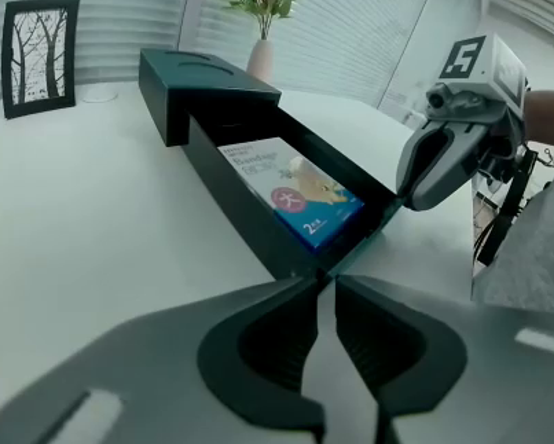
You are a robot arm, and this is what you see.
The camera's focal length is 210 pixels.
Operator: Could you work out the distance between point (329, 118) and point (145, 243)? Use centimeters. Spell it out.
Robot: Forty-six centimetres
Operator: How much is the distance from point (491, 59) to point (145, 228)? Use centimeters. Spell it out.
Robot: Thirty-one centimetres
Operator: What is the distance between the camera and point (270, 186)? Use centimeters. Spell it out.
Robot: Eighteen centimetres
Operator: please estimate depth for point (145, 243)
Use centimeters. Spell it out.
Robot: Fourteen centimetres
Operator: Please identify which of point (459, 286) and point (329, 118) is nearest the camera.
Robot: Point (459, 286)
